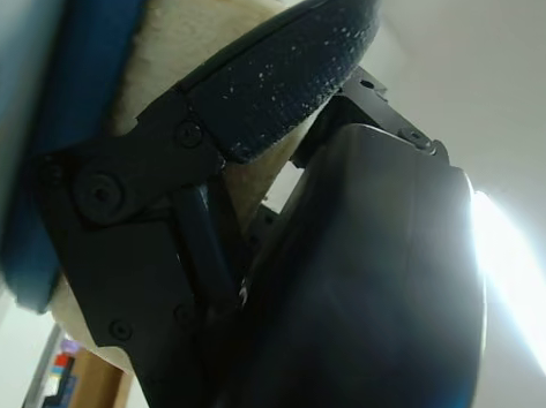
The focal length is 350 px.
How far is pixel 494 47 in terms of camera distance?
2393 mm

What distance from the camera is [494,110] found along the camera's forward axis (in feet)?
7.420

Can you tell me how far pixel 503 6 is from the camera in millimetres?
2391

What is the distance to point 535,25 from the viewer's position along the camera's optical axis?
7.027 ft

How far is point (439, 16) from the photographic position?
9.488 ft

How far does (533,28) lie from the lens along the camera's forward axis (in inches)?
84.59

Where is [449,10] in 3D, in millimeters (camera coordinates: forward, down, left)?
(2882, -1539, -1398)

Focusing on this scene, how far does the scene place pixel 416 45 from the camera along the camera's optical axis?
10.231 feet

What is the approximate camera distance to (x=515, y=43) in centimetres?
225.0

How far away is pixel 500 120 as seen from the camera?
220.5cm

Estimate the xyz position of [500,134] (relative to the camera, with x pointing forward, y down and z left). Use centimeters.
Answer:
(217.7, -41.4, -134.0)
